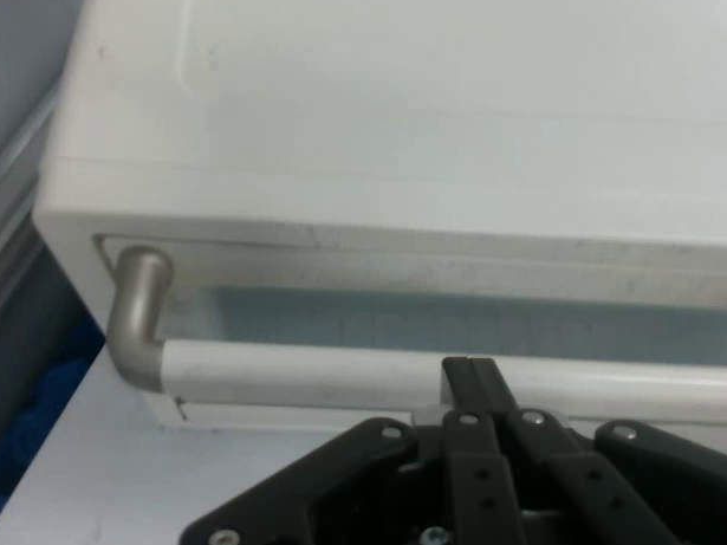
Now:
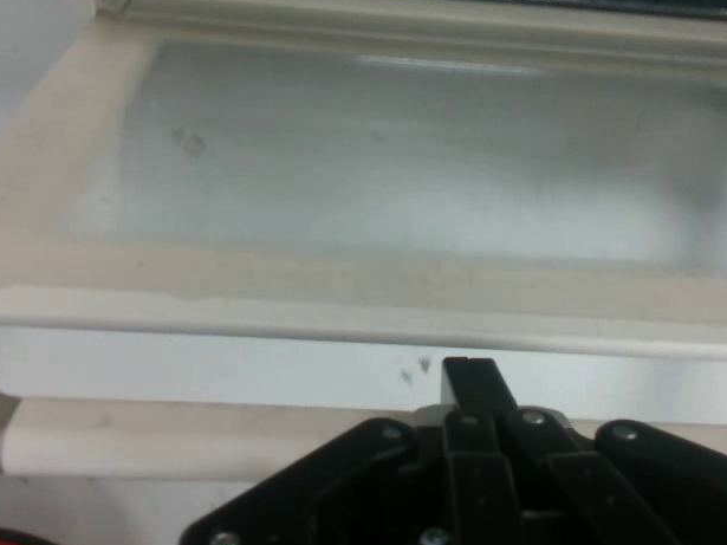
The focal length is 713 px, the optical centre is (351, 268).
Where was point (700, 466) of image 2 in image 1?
on the gripper
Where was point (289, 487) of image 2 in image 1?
on the gripper
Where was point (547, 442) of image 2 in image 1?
on the gripper
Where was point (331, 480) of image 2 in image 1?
on the gripper
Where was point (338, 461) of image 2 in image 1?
on the gripper
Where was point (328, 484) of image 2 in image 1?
on the gripper
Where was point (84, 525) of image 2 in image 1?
out of view
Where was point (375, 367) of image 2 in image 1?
out of view
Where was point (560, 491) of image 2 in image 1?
on the gripper
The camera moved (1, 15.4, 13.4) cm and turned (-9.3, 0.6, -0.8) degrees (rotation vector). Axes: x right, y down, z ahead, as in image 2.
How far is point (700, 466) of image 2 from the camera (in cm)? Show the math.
Same point in image 1: it moves with the camera, so can't triangulate
Depth by eye ~ 12.4 cm
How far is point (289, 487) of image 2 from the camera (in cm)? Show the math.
Same point in image 1: it moves with the camera, so can't triangulate
Depth by eye ~ 11.4 cm
